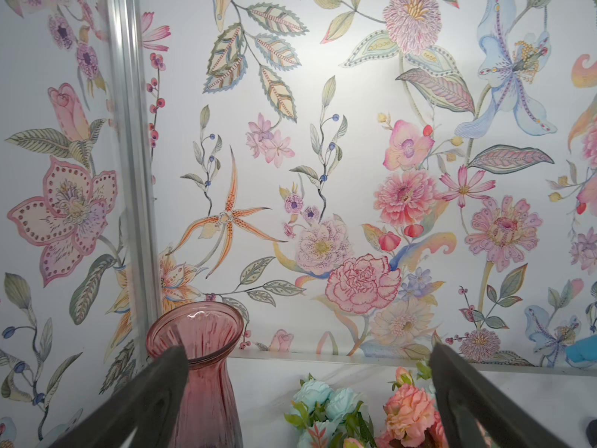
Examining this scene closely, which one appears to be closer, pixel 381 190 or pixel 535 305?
pixel 381 190

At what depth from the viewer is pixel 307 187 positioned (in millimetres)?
488

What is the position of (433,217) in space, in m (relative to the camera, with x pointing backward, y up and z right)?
(-0.492, 0.013, 0.272)

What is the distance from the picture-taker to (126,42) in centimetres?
41.4

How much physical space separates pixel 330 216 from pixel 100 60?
0.442 metres

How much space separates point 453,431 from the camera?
0.081 metres

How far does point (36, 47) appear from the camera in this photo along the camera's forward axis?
0.305 meters

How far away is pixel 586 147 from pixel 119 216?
0.877 metres

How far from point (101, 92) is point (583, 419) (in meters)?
0.971

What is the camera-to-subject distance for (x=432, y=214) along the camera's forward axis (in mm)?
491

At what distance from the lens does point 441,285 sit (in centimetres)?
52.7

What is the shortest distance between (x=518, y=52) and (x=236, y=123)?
51.2 centimetres

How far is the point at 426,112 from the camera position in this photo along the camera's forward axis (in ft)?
1.460

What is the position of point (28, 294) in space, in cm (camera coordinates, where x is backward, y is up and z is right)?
(-32.4, -8.0, -32.9)

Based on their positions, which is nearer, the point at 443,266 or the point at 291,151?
the point at 291,151

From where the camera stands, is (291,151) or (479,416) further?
(291,151)

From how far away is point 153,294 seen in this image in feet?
1.758

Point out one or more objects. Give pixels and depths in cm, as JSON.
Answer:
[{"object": "darker pink vase", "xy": [194, 340], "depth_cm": 31.8}]
